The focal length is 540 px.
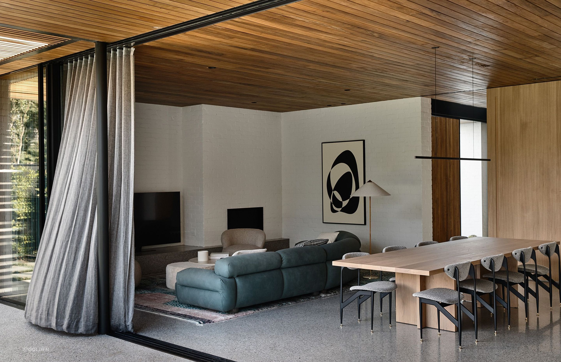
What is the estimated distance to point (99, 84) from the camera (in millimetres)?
5227

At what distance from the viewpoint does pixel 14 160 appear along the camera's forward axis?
6.63 metres

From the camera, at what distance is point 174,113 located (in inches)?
376

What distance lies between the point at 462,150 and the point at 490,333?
780 cm

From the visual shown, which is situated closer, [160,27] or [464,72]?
[160,27]

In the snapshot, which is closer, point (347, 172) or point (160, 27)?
point (160, 27)

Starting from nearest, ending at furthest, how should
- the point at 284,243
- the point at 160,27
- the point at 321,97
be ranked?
the point at 160,27 < the point at 321,97 < the point at 284,243

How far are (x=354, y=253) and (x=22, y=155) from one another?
4158mm

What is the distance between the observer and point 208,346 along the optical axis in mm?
4785

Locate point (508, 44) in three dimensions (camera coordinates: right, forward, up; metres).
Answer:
(2.28, 5.37, 1.37)

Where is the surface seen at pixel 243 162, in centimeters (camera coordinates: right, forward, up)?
(-68, 1001, 34)

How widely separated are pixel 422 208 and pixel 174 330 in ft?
16.1

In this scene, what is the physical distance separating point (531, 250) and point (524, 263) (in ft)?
0.57

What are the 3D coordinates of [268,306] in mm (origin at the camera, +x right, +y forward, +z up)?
(-147, 6348, -1484)

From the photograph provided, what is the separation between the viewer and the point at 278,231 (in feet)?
34.8

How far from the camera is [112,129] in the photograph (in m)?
5.29

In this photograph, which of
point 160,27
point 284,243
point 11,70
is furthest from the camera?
point 284,243

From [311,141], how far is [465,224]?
15.1ft

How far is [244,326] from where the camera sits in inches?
215

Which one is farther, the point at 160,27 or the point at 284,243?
the point at 284,243

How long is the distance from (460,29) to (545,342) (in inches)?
114

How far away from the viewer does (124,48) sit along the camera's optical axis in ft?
17.0

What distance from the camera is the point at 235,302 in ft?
19.4
